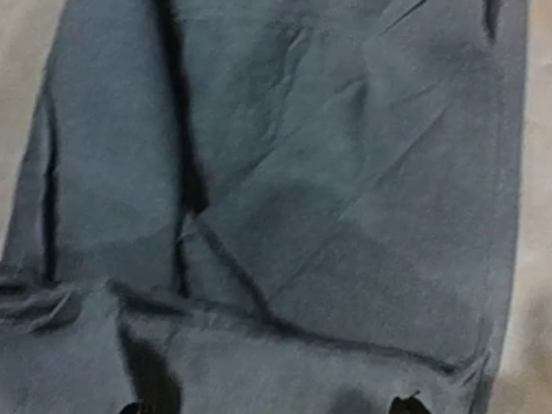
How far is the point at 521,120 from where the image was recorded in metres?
0.22

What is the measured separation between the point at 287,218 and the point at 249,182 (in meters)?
0.02

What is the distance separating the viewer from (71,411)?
7.76 inches

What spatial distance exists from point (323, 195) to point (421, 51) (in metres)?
0.07

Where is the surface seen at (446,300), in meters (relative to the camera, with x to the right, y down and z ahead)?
(0.066, 0.037, 0.211)

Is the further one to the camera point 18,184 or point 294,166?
point 18,184

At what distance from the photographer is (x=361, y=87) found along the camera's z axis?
0.23 m

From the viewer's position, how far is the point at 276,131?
0.24 meters

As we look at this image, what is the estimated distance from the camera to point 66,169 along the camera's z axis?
255 millimetres

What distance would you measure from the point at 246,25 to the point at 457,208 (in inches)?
4.95

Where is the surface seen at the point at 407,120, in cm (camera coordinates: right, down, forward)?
(5.4, -3.5, 22.5)

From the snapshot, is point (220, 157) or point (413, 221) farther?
point (220, 157)

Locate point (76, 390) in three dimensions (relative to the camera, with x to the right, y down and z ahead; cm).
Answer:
(-7.6, 7.2, 20.0)

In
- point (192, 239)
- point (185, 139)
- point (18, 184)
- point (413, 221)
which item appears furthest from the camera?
point (18, 184)

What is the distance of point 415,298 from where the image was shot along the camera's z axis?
214mm

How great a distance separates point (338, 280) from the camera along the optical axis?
0.740ft

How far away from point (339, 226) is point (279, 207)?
0.03 meters

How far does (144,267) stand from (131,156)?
49 millimetres

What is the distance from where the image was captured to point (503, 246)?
21.5cm

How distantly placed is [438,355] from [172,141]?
14.3 cm

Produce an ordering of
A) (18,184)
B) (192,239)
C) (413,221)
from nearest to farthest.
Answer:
(413,221), (192,239), (18,184)

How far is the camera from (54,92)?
256 millimetres

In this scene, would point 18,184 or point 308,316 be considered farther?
point 18,184
